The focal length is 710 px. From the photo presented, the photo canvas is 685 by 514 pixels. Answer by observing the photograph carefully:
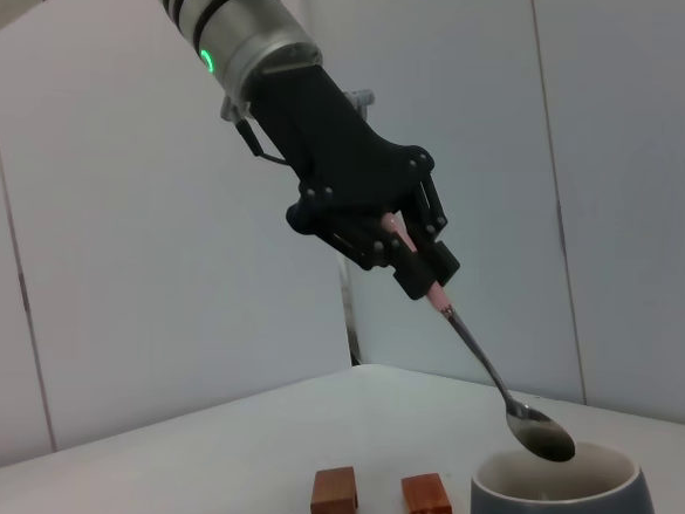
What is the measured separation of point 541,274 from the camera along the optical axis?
73.1cm

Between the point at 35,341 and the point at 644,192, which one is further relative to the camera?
the point at 35,341

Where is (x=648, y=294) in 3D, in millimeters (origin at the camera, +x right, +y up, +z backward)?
(272, -33, -628)

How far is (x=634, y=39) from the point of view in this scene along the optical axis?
59.9 cm

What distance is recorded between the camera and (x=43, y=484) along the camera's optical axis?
71.7 cm

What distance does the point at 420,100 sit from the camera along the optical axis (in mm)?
847

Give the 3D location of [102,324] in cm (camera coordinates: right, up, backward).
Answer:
(-29.2, -8.3, -87.4)

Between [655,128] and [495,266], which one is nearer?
[655,128]

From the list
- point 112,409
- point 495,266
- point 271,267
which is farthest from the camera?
point 271,267

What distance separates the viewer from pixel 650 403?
64.6cm

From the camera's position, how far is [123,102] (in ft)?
2.93

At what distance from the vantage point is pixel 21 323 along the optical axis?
83.3cm

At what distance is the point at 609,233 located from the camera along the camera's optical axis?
652mm

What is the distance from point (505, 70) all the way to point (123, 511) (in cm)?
55.2

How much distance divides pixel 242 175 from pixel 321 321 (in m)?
0.24

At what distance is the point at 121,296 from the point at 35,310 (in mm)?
96

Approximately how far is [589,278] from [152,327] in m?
0.53
